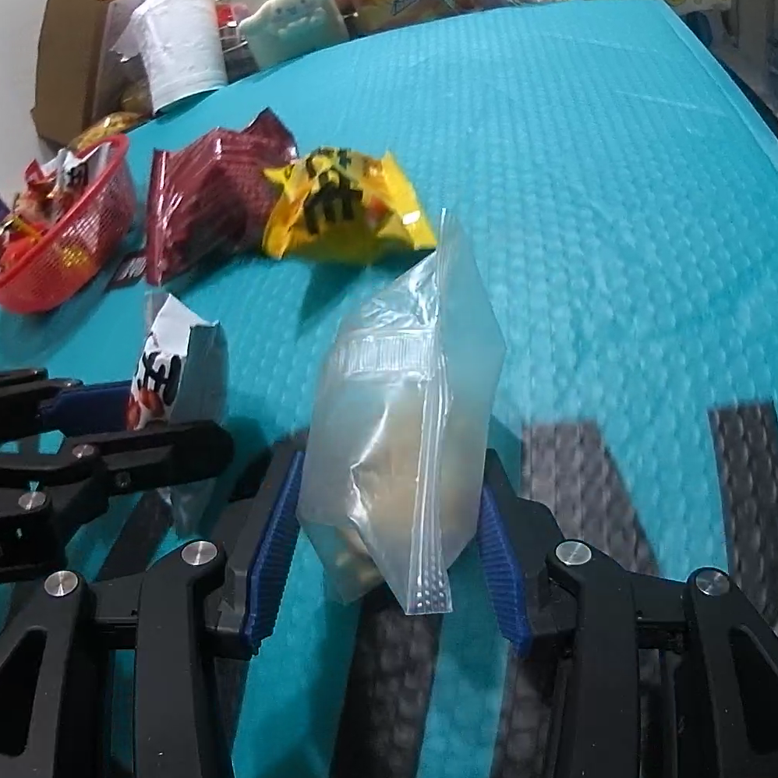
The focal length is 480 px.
Comparing the yellow packet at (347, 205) with the paper roll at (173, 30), the longer one in reality is the paper roll.
With the yellow packet as the reference, the paper roll lies to the left in the picture.
If the basket at (83, 240) were picked up and set down at the yellow packet, it would have traveled across the image to the right.
